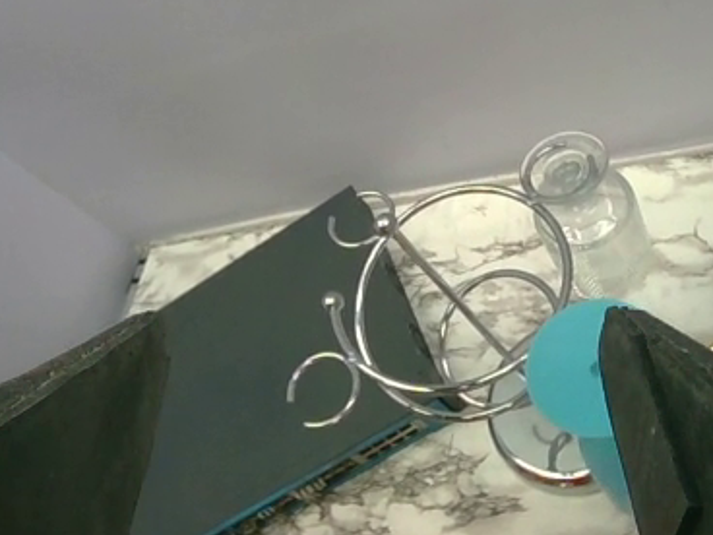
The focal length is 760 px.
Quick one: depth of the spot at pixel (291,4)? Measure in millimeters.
654
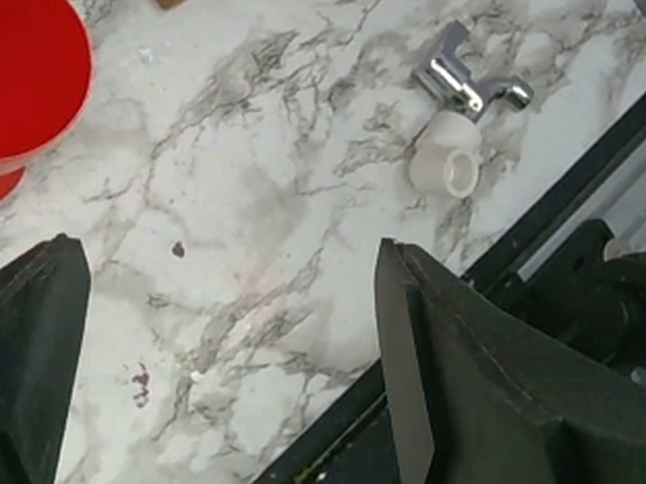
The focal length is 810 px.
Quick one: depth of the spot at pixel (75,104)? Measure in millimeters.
313
